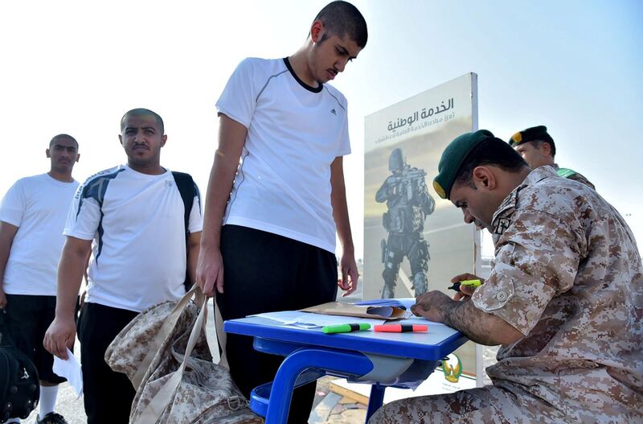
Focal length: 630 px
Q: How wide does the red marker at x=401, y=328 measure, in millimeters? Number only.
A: 19
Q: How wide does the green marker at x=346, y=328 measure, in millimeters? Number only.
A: 18
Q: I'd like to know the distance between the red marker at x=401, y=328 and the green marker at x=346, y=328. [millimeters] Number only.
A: 140
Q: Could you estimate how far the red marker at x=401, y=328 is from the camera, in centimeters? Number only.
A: 147.6
